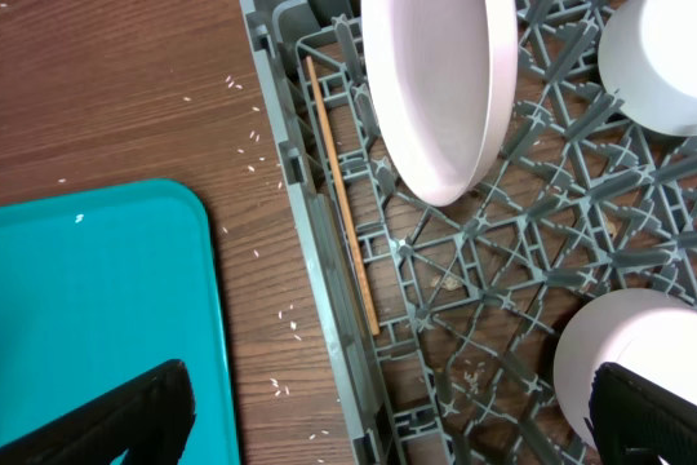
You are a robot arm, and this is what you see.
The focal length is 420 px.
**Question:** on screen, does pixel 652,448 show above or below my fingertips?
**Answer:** Below.

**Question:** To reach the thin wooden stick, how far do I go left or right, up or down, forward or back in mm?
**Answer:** left by 69, up by 47 and forward by 310

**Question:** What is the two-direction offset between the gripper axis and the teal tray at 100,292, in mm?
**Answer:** left by 262 and down by 134

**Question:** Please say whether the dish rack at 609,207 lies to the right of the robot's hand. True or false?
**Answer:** True.

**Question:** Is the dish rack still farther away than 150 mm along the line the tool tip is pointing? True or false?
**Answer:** True.

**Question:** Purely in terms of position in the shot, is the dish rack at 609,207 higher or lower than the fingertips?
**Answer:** Higher.

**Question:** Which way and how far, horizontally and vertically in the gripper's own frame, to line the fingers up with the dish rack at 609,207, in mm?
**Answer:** right by 174 and down by 50

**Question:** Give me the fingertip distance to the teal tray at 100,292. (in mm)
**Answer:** 382

